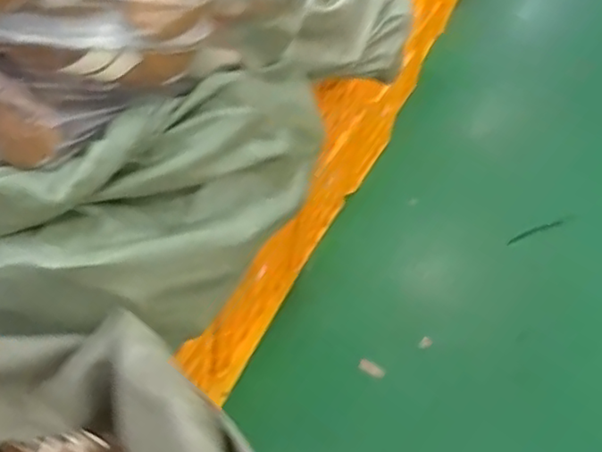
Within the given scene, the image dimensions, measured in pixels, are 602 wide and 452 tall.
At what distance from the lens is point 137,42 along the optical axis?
53.5 cm

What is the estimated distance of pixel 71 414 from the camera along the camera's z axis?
518 millimetres

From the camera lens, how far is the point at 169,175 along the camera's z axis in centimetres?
59.3

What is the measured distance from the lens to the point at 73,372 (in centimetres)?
51.6

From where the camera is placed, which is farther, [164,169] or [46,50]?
[164,169]

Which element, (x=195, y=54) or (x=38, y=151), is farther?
(x=195, y=54)

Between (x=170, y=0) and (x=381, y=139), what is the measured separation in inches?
69.30

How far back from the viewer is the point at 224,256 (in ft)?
2.033

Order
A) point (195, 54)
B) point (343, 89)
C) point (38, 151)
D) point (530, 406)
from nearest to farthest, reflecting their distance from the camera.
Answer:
point (38, 151) → point (195, 54) → point (343, 89) → point (530, 406)

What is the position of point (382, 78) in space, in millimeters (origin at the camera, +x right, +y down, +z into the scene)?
(160, -310, 1338)

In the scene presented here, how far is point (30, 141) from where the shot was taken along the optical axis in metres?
0.514

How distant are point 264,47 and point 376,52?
22.96 inches

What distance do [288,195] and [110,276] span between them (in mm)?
224

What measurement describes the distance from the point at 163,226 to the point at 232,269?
3.30 inches

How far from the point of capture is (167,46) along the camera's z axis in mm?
553

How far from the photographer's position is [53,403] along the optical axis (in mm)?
510

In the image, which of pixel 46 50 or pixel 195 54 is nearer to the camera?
pixel 46 50

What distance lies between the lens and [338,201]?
203.8 cm

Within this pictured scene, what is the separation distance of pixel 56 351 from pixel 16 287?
75 millimetres

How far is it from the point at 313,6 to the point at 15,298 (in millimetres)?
744

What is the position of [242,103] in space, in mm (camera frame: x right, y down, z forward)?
(-59, -123, 612)

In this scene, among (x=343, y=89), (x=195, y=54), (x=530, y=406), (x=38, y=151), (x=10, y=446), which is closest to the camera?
(x=10, y=446)

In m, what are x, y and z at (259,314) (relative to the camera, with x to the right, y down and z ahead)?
(-0.120, 0.235, 1.689)
